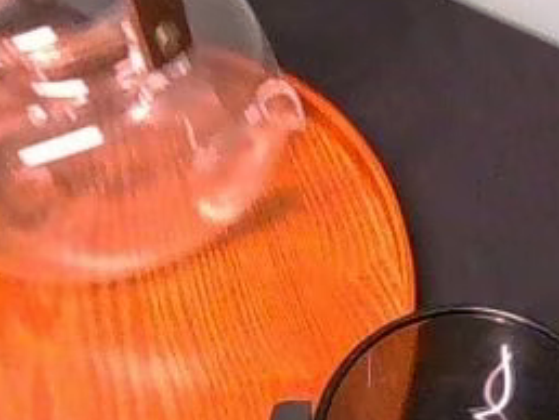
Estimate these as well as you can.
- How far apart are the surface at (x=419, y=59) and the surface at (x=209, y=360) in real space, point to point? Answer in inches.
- 7.4 in
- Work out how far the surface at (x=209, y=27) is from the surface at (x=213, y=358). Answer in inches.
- 4.6 in
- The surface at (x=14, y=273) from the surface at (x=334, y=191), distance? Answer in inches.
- 4.9 in
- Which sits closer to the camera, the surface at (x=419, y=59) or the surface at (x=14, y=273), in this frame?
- the surface at (x=14, y=273)
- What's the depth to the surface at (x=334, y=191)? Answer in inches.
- 14.0 in
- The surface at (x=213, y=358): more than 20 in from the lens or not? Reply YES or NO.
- NO
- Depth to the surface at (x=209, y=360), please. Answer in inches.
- 12.2 in
